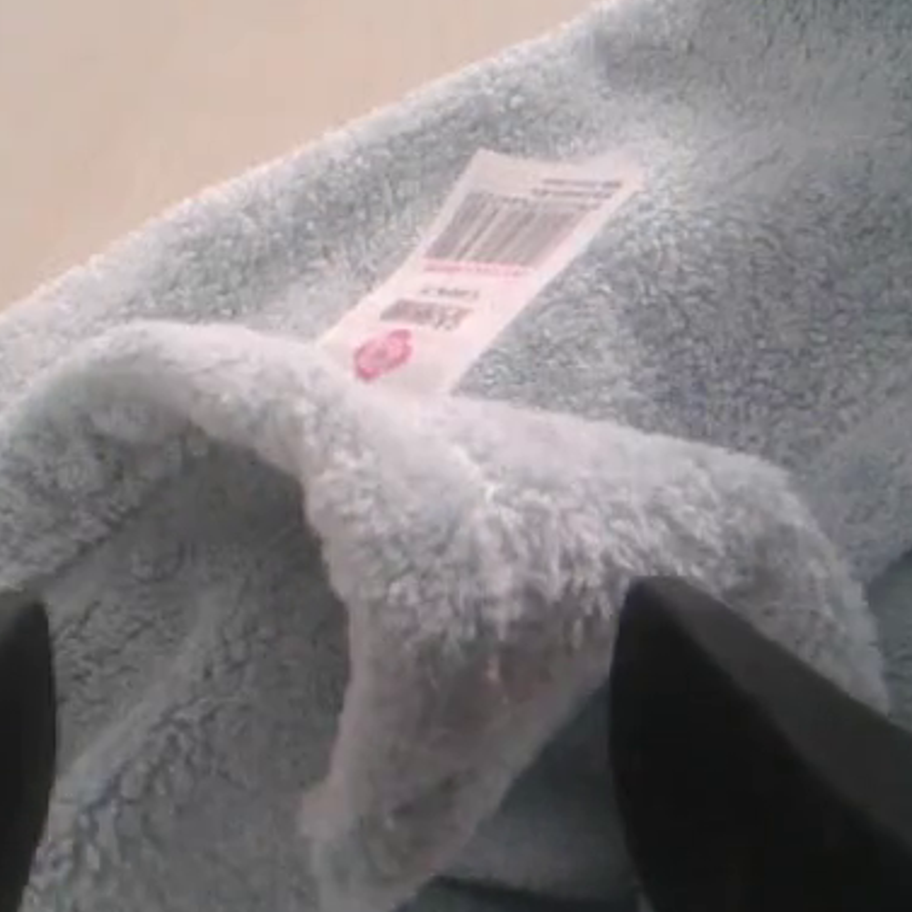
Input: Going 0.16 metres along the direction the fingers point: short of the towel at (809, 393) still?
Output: no
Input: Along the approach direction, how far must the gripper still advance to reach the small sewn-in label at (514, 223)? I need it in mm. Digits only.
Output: 106
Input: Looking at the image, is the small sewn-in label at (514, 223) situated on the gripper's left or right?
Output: right
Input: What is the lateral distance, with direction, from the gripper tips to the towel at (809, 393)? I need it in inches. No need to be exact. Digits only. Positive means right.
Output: +3
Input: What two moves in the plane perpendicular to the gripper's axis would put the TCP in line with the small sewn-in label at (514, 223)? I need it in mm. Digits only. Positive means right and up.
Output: +30, +28
